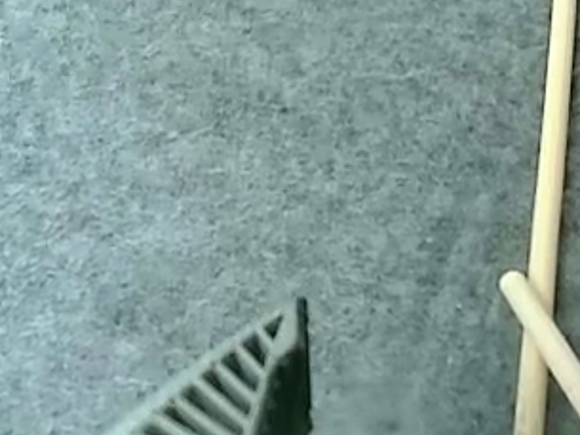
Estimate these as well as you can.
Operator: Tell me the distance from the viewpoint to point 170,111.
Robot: Roughly 21.8 centimeters.
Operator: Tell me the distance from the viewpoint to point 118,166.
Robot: Roughly 21.5 centimeters.
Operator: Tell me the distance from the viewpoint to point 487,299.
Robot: Roughly 17.9 centimeters.
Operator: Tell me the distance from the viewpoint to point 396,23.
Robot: Roughly 21.4 centimeters.
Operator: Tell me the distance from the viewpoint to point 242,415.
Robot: Roughly 10.7 centimeters.
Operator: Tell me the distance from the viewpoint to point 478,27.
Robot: Roughly 20.7 centimeters.
